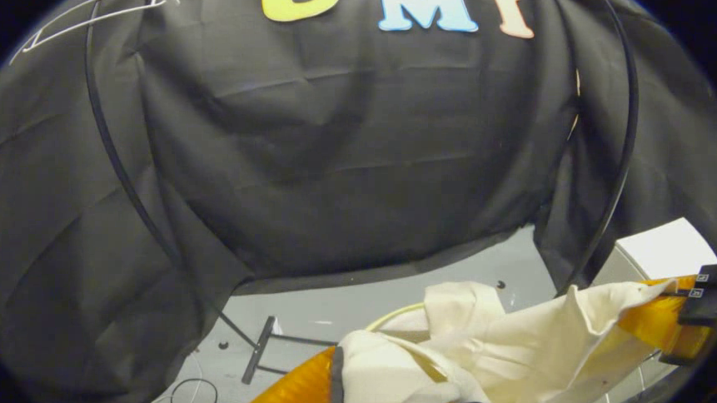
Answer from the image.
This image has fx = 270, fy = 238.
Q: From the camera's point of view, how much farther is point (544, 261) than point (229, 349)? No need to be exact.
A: Around 18 centimetres
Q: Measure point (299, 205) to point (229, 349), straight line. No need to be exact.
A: Around 76 centimetres
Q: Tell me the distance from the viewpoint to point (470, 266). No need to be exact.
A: Around 106 centimetres
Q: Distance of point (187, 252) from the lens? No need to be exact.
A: Around 82 centimetres
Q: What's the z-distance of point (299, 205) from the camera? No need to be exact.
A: Around 89 centimetres
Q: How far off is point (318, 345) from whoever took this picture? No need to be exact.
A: Around 86 centimetres
